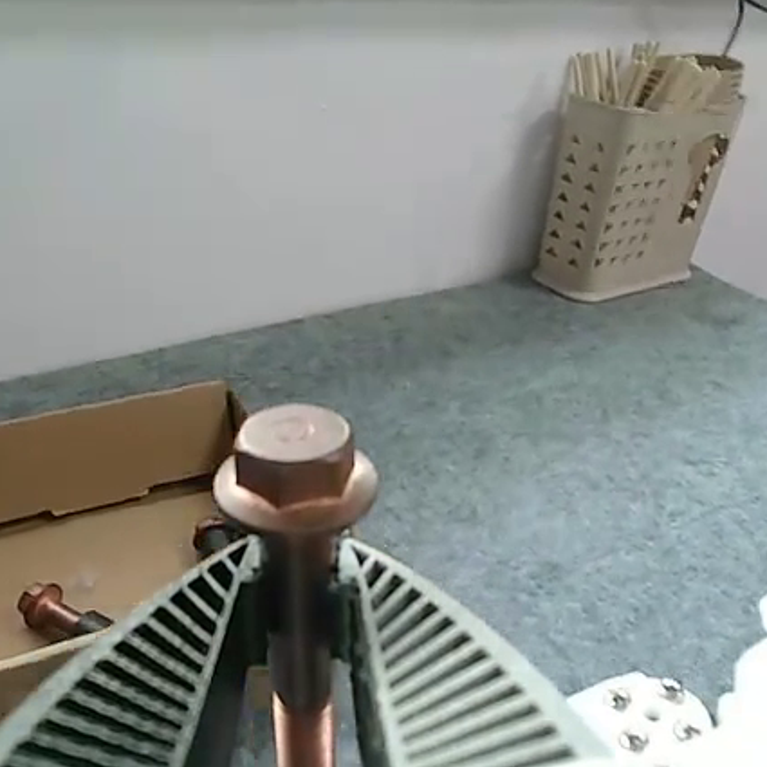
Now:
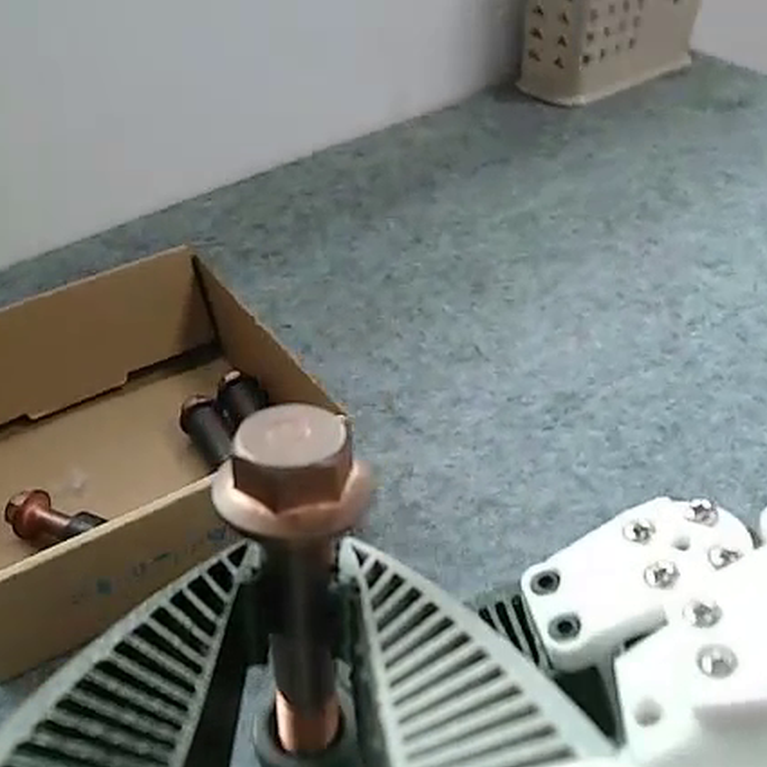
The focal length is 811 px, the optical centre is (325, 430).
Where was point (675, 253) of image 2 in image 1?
[663, 448]
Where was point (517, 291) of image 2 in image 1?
[516, 462]
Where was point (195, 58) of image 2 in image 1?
[253, 216]
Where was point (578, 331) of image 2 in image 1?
[568, 506]
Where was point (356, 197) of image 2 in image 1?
[378, 354]
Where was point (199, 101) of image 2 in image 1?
[250, 252]
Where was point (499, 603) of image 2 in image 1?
hidden
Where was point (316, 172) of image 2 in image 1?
[344, 326]
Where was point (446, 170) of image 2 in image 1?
[462, 342]
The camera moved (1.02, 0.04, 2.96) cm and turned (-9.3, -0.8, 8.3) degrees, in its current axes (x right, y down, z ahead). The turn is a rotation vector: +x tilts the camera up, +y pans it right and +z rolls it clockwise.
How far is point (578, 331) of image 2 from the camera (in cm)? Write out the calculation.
Same point in image 1: (568, 506)
Lens distortion: small
Corrected for the turn = (568, 506) rotated by (9.3, 0.8, -8.3) degrees = (580, 338)
Parallax in y = 338 - 331 = 7 px, too small to triangulate
Estimated depth ≈ 40.8 cm
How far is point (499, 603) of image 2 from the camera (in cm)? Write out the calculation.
Same point in image 1: hidden, so can't triangulate
Estimated depth ≈ 16.0 cm
